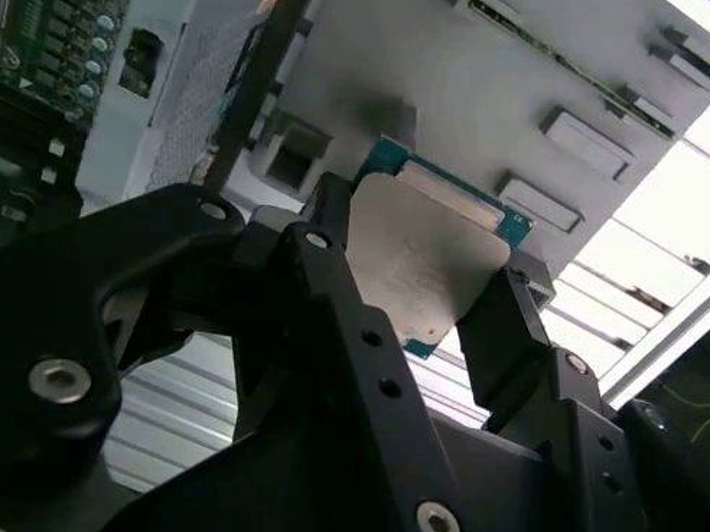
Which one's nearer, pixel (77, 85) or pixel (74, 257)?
The nearer to the camera, of pixel (77, 85) and pixel (74, 257), is pixel (74, 257).
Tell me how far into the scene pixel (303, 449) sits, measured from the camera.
The estimated depth of pixel (303, 449) from the camera is 73 millimeters.
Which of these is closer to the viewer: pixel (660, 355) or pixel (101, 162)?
Checking pixel (660, 355) against pixel (101, 162), the one with less depth is pixel (101, 162).
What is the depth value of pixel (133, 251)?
In this image, the depth of pixel (133, 251) is roughly 86 millimeters.
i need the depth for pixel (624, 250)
In camera coordinates, pixel (624, 250) has a depth of 378 millimeters.
